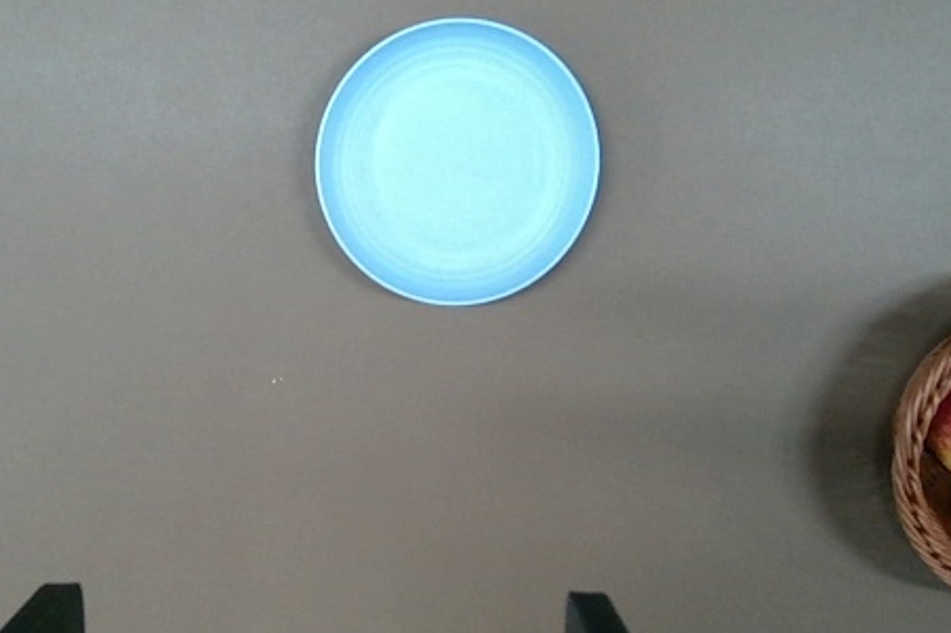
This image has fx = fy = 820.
Q1. What's the blue plate's width?
A1. 199 millimeters

Q2. For this image, determine the depth of the blue plate.
A2. 589 millimeters

